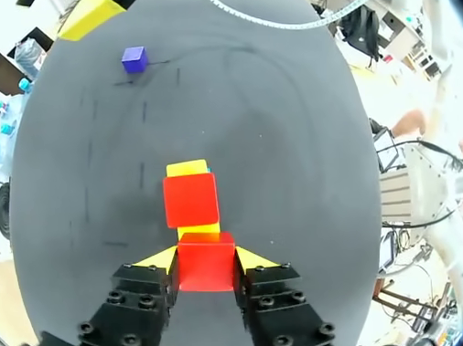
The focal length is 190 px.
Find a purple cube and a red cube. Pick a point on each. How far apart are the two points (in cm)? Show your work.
Purple cube: pixel (134, 58), depth ≈ 22.9 cm
Red cube: pixel (191, 204), depth ≈ 11.0 cm
Gap in the image plane ≈ 21.1 cm
Depth gap = 22.9 - 11.0 = 11.9 cm
Distance = sqrt(gap in the image plane^2 + depth gap^2) = sqrt(21.1^2 + 11.9^2) = 24.2 cm
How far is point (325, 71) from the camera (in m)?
0.27
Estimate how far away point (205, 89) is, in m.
0.25
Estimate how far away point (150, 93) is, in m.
0.25
